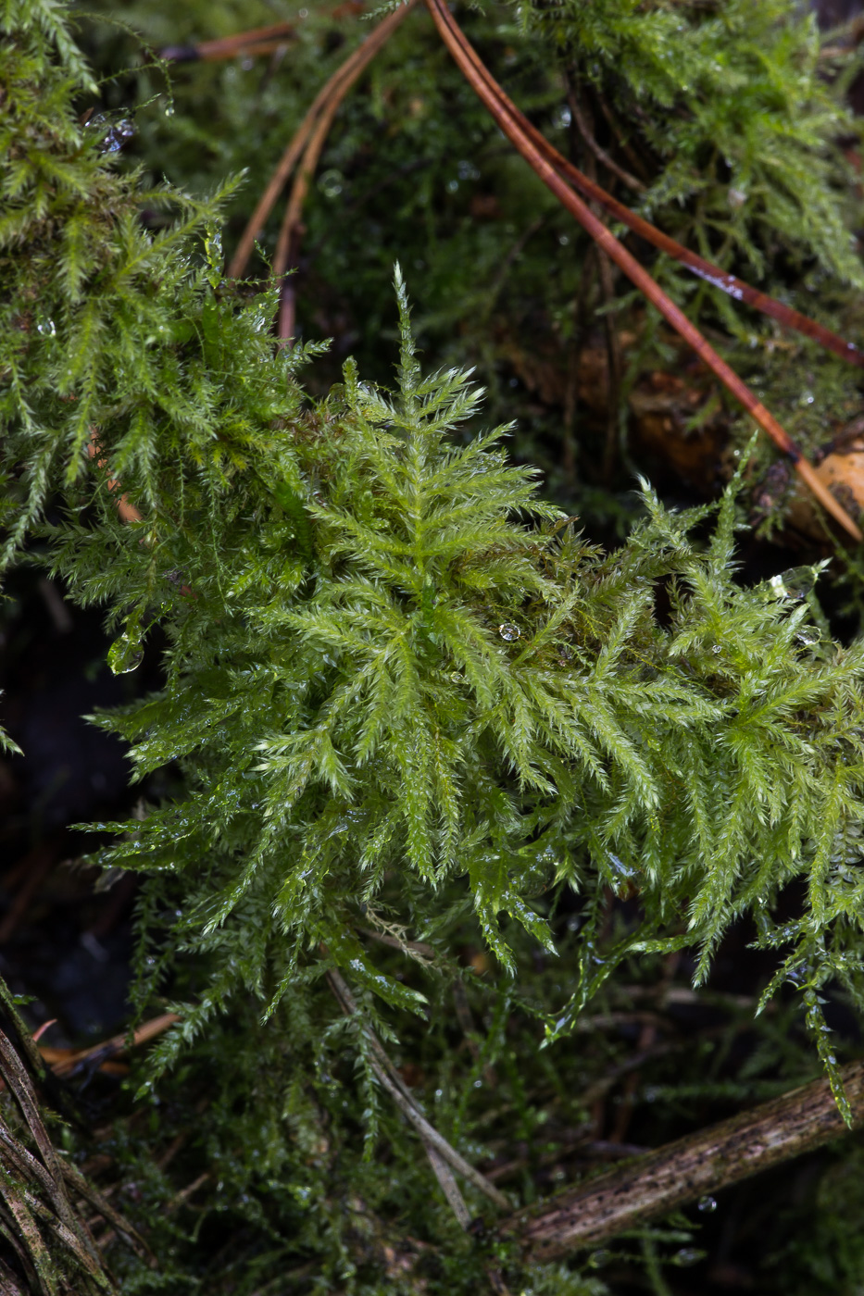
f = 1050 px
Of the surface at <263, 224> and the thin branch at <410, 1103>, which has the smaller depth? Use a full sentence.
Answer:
In this photo, of the surface at <263, 224> and the thin branch at <410, 1103>, the one closer to the camera is the thin branch at <410, 1103>.
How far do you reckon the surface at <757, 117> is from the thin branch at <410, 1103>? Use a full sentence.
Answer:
The segment joining the surface at <757, 117> and the thin branch at <410, 1103> has a length of 105 millimetres.
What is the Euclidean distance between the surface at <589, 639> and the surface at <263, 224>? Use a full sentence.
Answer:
Taking depth into account, the surface at <589, 639> and the surface at <263, 224> are 82 millimetres apart.
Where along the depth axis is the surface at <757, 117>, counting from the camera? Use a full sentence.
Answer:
From the look of it, the surface at <757, 117> is 112 millimetres from the camera.
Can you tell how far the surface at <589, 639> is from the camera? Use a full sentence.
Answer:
Relative to the camera, the surface at <589, 639> sits at a depth of 84 millimetres.
